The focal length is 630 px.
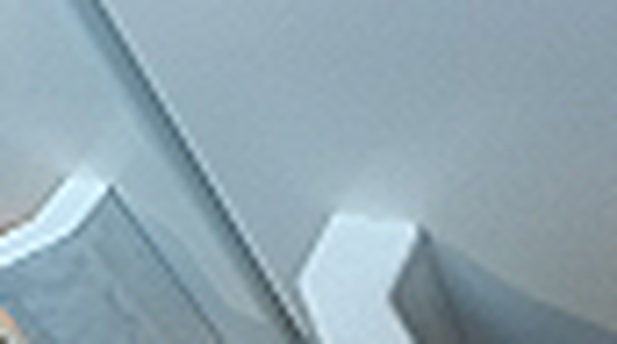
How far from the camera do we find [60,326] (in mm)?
130

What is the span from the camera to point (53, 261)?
0.400 feet

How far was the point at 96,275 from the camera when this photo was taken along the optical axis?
12.9cm

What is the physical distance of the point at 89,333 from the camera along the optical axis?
0.134m

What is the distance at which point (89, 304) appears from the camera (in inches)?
5.15

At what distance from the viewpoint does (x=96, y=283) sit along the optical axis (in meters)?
0.130
